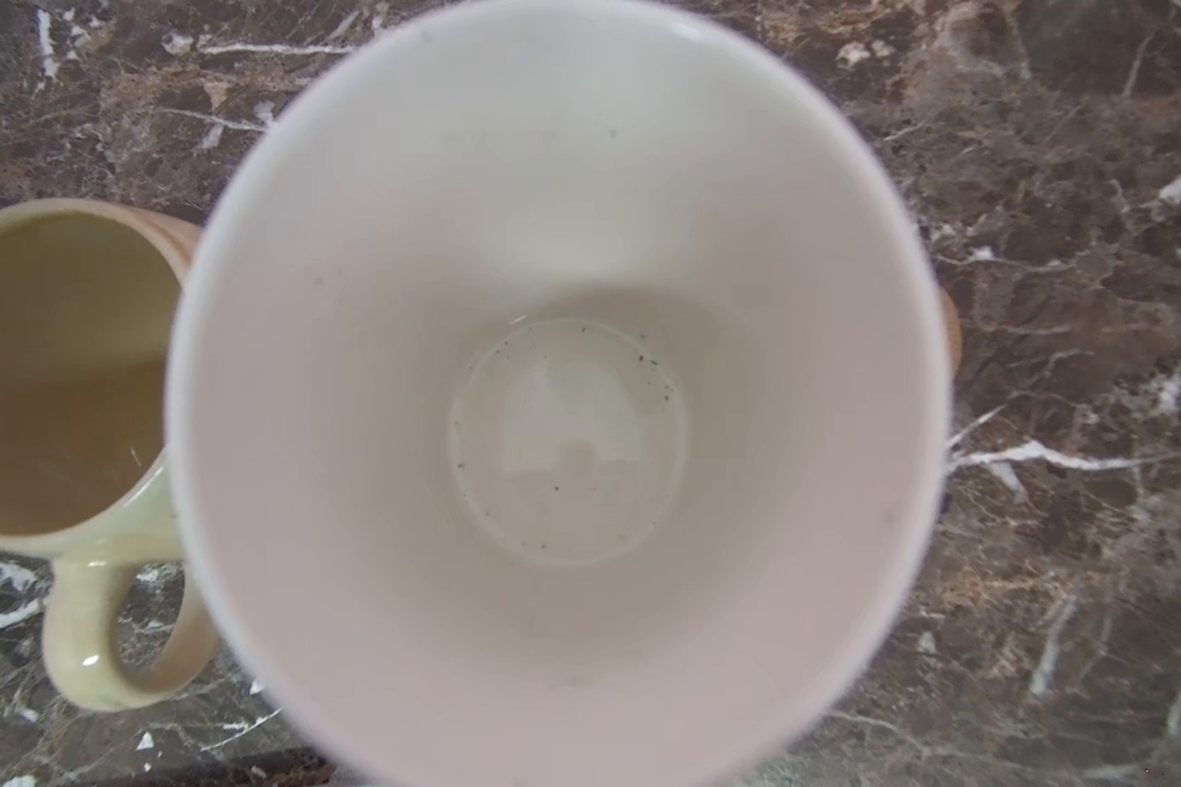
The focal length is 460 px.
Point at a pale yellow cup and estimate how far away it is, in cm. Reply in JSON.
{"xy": [51, 288], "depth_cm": 13.7}
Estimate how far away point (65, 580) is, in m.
0.119
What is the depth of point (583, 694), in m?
0.063
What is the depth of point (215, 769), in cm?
19.3
